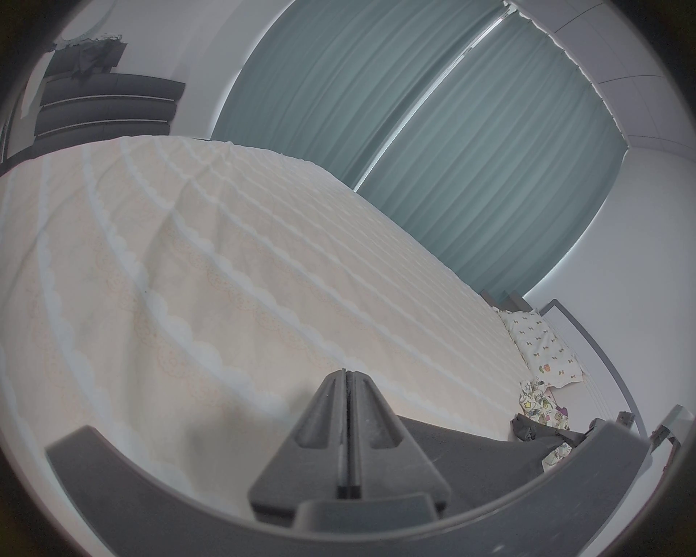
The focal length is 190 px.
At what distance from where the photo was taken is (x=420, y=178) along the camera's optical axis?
1.212 m

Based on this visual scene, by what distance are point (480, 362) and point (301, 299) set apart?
46.0 cm

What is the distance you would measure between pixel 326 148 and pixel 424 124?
0.739 metres

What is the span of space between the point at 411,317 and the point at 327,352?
0.209 meters

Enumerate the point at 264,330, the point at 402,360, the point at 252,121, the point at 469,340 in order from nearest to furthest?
the point at 264,330
the point at 402,360
the point at 469,340
the point at 252,121

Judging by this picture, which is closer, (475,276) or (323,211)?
(323,211)

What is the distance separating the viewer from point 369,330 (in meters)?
0.239

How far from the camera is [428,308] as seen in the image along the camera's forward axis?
0.414m

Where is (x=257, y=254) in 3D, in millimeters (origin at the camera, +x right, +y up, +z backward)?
(-109, 29, -214)

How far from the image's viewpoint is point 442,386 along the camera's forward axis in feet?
0.778

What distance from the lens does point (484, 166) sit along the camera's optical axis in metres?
1.043

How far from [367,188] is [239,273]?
4.484ft

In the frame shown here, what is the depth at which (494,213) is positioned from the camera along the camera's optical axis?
117.4 cm

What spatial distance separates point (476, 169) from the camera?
1067mm

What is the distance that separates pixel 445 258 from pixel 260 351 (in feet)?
5.242

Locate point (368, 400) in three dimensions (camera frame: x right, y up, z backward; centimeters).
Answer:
(0.8, -4.9, -6.7)

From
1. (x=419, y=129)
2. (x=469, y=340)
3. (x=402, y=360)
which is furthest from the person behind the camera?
(x=419, y=129)

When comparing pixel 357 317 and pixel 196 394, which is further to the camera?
pixel 357 317

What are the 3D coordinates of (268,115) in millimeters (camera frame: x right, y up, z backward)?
(-667, 1383, -1213)

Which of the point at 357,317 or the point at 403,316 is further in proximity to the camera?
the point at 403,316

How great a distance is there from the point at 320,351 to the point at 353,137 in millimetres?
1494

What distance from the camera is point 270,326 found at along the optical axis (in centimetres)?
16.0

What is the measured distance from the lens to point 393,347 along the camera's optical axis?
241 millimetres
